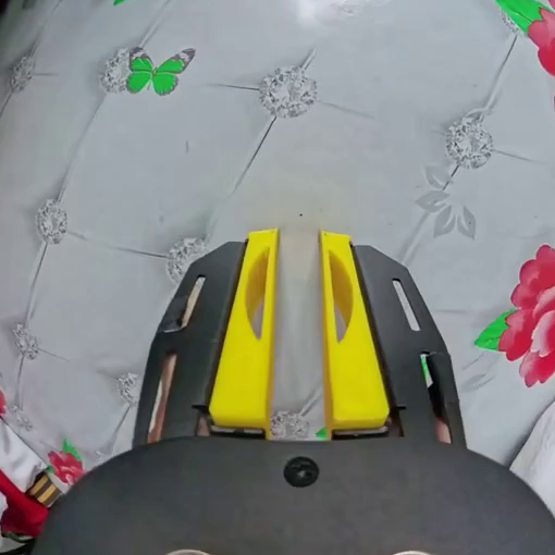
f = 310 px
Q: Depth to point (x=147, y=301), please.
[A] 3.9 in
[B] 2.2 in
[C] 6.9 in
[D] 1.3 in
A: C
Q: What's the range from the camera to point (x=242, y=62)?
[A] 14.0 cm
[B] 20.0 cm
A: A
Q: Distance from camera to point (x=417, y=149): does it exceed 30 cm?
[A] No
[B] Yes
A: A
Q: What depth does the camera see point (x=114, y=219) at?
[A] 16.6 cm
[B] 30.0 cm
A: A
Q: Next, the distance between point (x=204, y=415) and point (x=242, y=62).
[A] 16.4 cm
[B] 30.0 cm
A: A
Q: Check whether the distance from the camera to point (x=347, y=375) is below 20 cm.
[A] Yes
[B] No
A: A
